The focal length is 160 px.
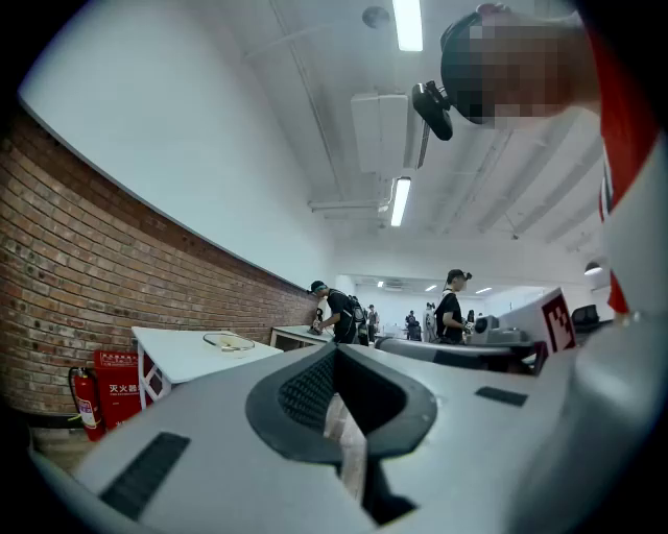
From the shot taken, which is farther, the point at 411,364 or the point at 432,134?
the point at 432,134

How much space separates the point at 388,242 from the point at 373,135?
9.656 ft

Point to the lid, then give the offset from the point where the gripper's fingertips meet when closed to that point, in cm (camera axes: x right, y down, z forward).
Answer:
(229, 341), offset (-70.2, 44.8, 78.2)

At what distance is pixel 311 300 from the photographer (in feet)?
11.184

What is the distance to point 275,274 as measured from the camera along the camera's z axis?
188.3cm

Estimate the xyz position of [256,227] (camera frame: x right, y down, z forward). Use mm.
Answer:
(-769, -395, 1478)

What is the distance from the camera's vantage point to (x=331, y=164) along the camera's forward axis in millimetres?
2120

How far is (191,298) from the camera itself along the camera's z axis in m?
0.971

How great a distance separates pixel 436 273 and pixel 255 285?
3.919m

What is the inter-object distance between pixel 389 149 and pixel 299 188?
4.561 ft

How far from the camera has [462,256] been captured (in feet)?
11.332

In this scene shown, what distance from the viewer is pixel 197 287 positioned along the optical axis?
102.7 centimetres

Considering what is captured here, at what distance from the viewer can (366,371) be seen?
78mm

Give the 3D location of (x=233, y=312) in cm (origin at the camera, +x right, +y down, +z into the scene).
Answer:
(-98.9, 45.4, 139.4)

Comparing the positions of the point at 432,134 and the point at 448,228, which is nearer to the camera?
the point at 432,134

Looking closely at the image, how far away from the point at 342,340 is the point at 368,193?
2.627 m

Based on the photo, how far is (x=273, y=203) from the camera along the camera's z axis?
1.717m

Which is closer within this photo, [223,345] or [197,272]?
[223,345]
